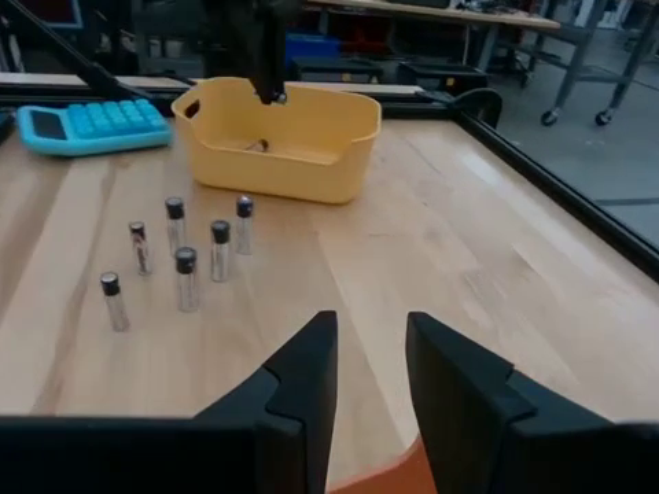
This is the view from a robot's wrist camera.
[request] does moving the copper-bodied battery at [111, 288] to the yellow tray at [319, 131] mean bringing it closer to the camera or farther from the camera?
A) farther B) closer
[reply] A)
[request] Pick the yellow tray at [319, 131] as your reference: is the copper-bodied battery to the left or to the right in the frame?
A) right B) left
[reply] B)
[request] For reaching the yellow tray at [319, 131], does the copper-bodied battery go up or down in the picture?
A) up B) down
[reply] A)
